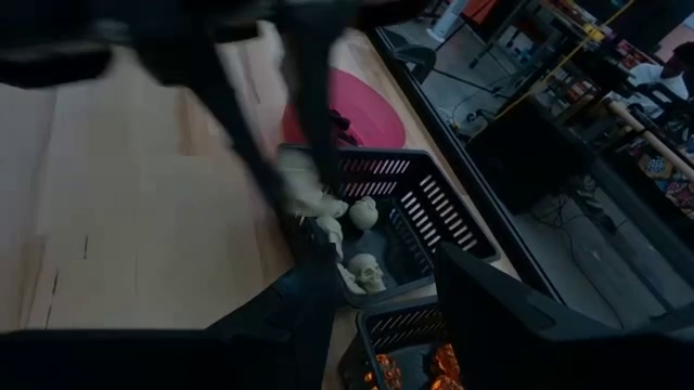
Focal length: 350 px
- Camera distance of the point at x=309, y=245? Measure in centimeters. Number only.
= 22.9
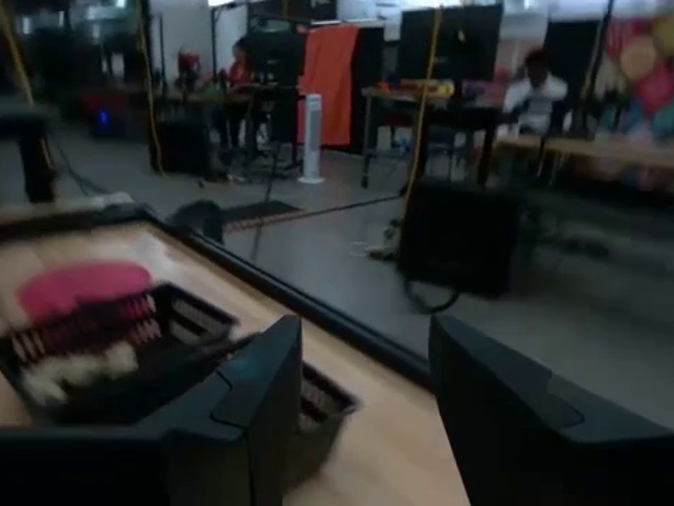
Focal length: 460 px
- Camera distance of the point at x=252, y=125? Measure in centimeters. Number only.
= 493.5
